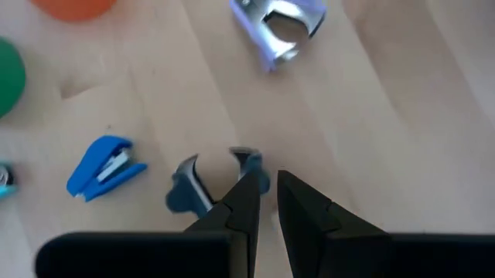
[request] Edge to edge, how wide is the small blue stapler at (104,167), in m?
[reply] About 0.025 m, judging by the image.
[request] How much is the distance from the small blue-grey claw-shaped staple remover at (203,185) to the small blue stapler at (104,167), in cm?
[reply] About 5.6 cm, straight-line.
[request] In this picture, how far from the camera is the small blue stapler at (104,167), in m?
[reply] Looks like 0.140 m.
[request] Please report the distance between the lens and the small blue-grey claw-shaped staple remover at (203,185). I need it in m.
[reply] Close to 0.149 m.
